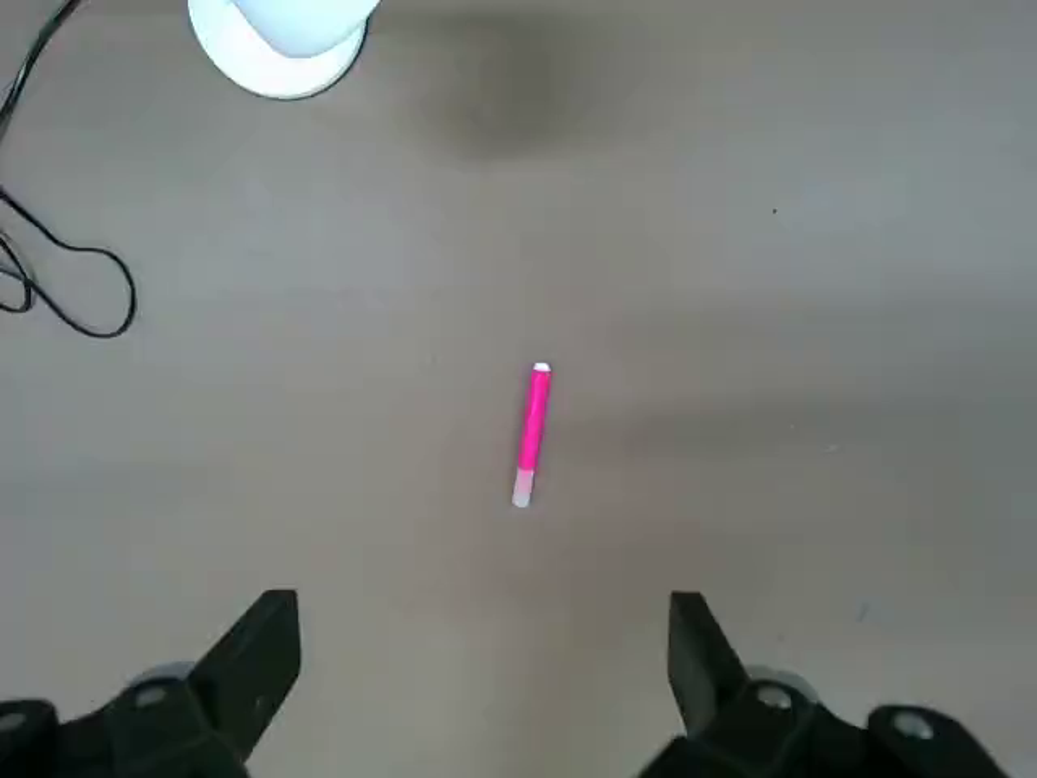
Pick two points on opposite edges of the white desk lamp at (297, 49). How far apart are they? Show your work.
True span ~ 12.3 cm
Opposite edges: (204, 49), (360, 49)
Span in pixels = 360 - 204 = 156 px
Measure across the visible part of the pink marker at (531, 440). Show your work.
True span ~ 13.2 cm
Opposite edges: (522, 505), (543, 363)
Span in pixels = sqrt((543 - 522)**2 + (505 - 363)**2) = 144 px
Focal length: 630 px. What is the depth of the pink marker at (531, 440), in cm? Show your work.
Distance from the camera = focal length * true span / span in pixels = 630 * 13.2 / 144 = 57.8 cm
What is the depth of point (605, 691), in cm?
62.0
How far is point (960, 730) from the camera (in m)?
0.089
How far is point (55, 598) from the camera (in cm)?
59.1
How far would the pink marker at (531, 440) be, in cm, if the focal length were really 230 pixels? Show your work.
Distance from the camera = focal length * true span / span in pixels = 230 * 13.2 / 144 = 21.1 cm
